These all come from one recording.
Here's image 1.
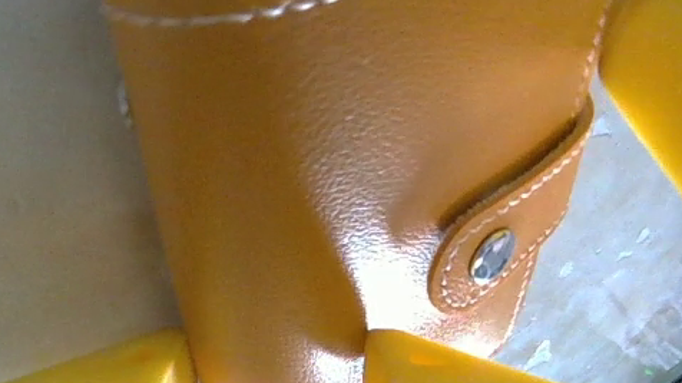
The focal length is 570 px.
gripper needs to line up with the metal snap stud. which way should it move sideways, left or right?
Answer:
right
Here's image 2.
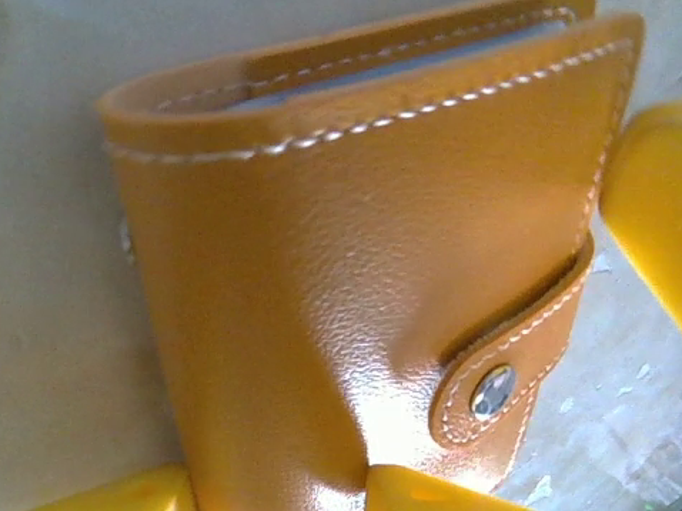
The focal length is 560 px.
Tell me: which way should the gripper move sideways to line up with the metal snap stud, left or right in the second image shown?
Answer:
right
